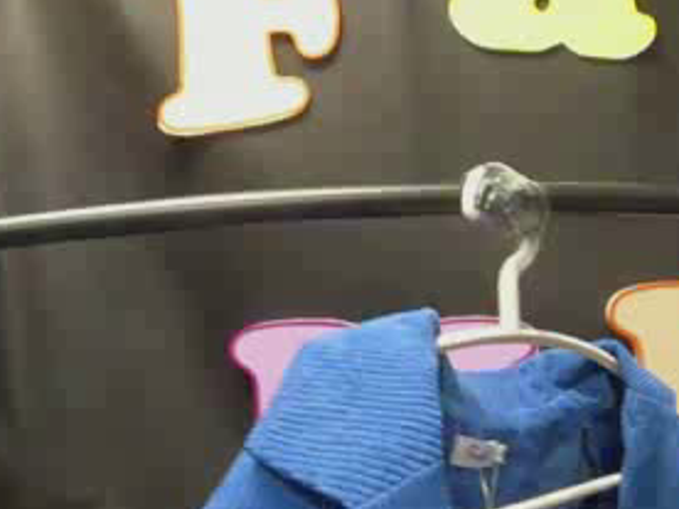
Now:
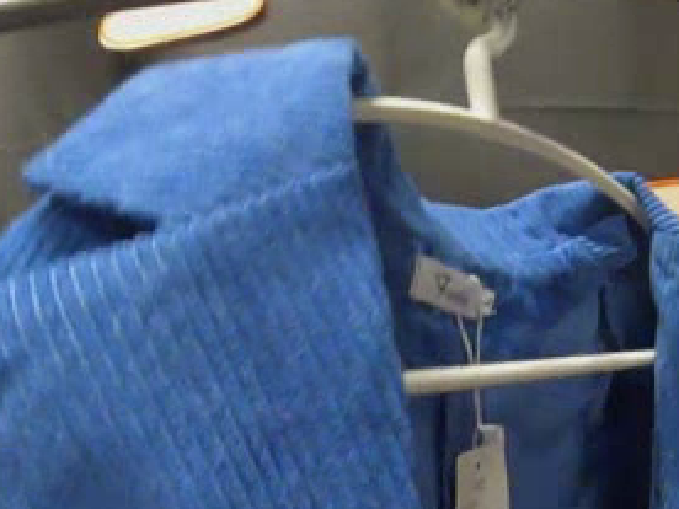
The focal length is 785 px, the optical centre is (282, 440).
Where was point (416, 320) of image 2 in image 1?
[454, 480]
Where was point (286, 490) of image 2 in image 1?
out of view
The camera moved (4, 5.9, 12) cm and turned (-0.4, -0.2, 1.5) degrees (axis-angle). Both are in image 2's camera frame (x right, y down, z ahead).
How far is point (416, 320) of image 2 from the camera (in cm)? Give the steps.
In image 1: (454, 480)
Lens distortion: too large to triangulate
Estimated depth ≈ 24.0 cm
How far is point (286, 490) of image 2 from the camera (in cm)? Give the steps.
In image 1: out of view, so can't triangulate
Estimated depth ≈ 11.5 cm
